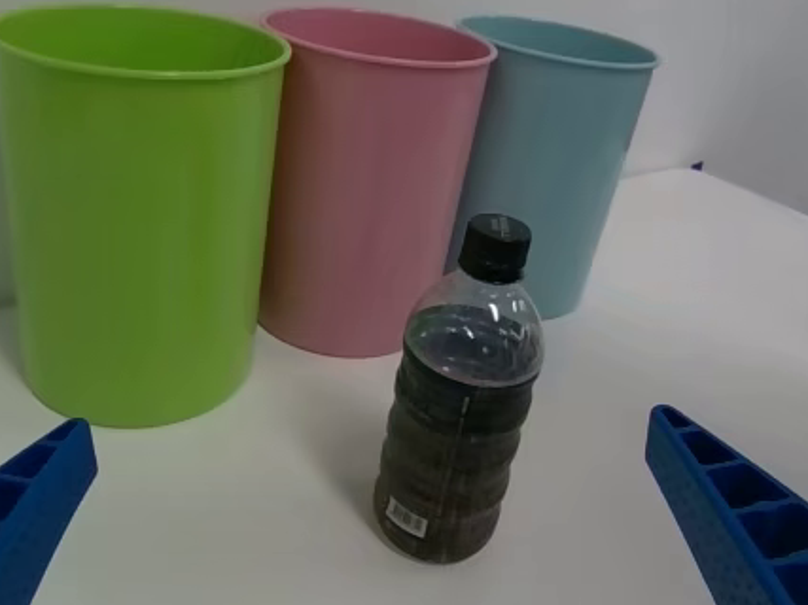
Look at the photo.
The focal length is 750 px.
Prompt: Please tell me how long the lime green bin @ (133, 205) is.
Response: 269 mm

Prompt: The light blue bin @ (559, 154) from the lime green bin @ (133, 205), distance?
Response: 320 mm

Prompt: Can you tell whether the lime green bin @ (133, 205) is broader than 300 mm? True or false?
Response: false

Prompt: Quick one: depth of the lime green bin @ (133, 205)?
Response: 384 mm

